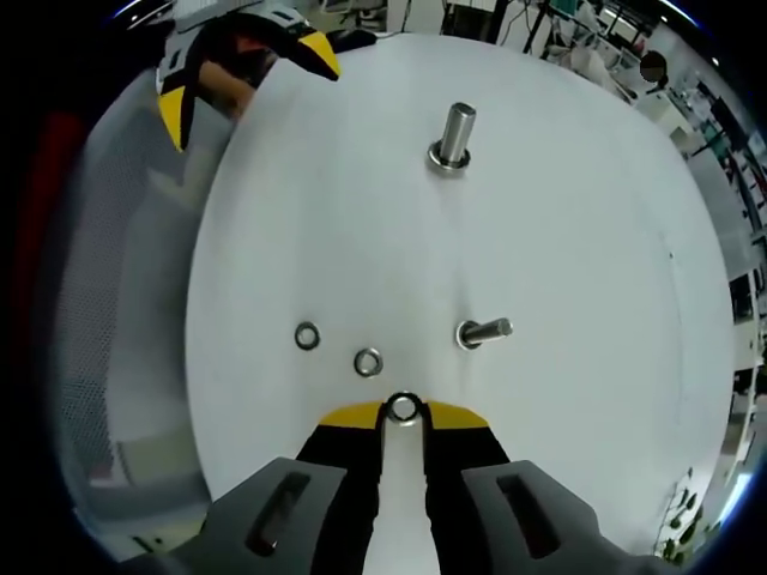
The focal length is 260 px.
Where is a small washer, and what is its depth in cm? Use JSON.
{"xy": [368, 371], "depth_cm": 16.0}
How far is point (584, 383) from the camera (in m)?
0.158
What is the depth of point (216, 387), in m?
0.154
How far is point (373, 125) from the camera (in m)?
0.212
